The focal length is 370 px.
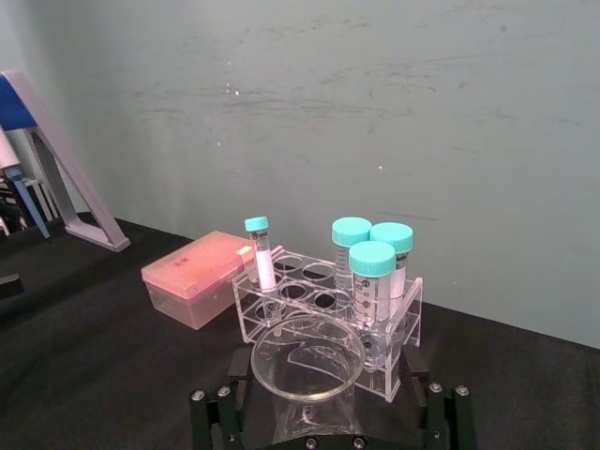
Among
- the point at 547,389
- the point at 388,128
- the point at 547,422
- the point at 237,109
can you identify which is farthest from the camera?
the point at 237,109

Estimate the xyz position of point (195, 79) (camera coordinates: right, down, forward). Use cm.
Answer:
(-23.6, -33.3, 83.3)

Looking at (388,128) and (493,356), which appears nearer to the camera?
(493,356)

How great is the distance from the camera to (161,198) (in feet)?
3.613

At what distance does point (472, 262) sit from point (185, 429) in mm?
540

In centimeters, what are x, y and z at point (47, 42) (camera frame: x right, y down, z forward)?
(-75.9, -55.2, 110.1)

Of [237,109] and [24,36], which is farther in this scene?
[24,36]

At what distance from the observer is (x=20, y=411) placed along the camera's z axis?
1.060ft

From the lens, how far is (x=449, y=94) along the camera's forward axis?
560 mm

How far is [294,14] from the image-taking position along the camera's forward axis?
2.104ft

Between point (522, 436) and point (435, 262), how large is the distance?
440 mm

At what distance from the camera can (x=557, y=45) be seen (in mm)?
469

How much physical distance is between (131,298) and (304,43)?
50.9 centimetres

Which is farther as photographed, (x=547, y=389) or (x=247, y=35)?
(x=247, y=35)

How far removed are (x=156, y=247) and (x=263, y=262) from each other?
310 mm

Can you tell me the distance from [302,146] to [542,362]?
553 millimetres

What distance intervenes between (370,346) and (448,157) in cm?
41.6

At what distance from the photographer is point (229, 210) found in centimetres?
95.2

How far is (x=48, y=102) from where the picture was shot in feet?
4.080

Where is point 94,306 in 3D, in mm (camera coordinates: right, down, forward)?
(-254, 99, 453)

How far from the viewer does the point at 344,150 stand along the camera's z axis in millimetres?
697

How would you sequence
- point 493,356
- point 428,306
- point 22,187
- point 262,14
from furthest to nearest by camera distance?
point 262,14, point 22,187, point 428,306, point 493,356

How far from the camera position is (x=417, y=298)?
32.3cm
